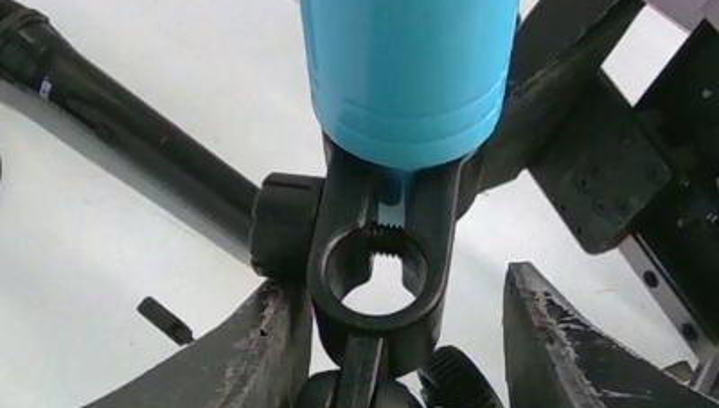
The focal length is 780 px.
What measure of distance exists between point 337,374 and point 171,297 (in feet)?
1.208

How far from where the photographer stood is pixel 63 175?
0.487 m

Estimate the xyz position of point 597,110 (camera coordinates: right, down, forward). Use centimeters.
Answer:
(7.2, -2.8, 22.9)

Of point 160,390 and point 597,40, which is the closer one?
point 160,390

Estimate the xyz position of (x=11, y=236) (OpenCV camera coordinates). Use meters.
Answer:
(-0.199, 0.018, 0.463)

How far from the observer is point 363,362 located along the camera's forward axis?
110 mm

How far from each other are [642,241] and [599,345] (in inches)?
5.98

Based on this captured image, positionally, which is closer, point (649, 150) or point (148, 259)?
point (649, 150)

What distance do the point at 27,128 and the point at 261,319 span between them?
1.433 feet

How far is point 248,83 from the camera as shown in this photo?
54.9 cm

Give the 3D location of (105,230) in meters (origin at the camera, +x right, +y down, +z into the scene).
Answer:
(-0.150, 0.016, 0.476)

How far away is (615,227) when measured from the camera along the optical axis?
0.235m

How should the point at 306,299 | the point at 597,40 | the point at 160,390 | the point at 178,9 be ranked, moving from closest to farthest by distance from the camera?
the point at 160,390
the point at 306,299
the point at 597,40
the point at 178,9

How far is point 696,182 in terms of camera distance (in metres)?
0.221

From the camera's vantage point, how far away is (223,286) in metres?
0.474

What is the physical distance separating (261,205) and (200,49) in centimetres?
45.0

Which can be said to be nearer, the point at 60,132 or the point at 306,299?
the point at 306,299

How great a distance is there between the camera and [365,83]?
0.109 metres

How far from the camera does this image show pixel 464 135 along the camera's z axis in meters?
0.118

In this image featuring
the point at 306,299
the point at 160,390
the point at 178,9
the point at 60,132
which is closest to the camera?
the point at 160,390

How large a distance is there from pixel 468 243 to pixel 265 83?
0.182 metres

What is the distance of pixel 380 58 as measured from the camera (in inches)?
4.11

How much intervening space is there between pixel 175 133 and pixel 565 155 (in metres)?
0.296
